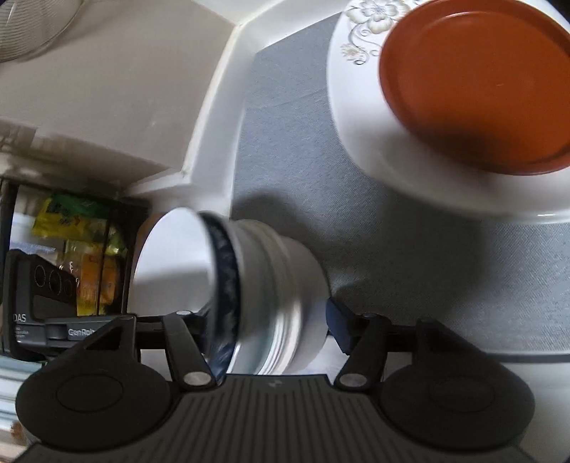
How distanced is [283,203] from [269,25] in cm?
24.2

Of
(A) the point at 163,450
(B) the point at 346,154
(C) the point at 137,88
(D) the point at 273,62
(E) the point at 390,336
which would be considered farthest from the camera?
(D) the point at 273,62

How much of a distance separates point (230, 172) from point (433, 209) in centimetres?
22.2

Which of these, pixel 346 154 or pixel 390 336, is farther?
pixel 346 154

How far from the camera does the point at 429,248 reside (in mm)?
129

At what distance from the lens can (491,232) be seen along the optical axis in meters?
0.105

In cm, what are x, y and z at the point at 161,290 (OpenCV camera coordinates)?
(-8.8, 3.7, 17.7)

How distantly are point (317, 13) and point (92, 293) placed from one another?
0.620 meters

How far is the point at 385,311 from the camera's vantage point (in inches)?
5.56

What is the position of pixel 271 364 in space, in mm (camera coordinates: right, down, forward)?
(-6, 66, 131)

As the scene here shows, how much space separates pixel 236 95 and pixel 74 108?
7.46 inches

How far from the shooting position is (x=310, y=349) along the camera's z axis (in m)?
0.152

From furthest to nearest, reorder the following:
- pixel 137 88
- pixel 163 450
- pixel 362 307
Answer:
pixel 137 88 → pixel 362 307 → pixel 163 450

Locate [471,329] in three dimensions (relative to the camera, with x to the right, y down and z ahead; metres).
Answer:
(0.095, 0.046, 0.104)

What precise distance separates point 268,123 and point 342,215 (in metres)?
0.134

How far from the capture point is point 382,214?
15.2 centimetres

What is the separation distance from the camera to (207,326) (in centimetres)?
10.0

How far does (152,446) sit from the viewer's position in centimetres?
3.3

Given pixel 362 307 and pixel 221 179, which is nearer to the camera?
pixel 362 307

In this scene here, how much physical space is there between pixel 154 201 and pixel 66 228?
0.205 meters

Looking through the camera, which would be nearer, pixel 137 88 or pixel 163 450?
pixel 163 450

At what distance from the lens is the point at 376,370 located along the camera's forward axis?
6.1 cm

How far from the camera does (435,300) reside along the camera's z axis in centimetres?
12.2
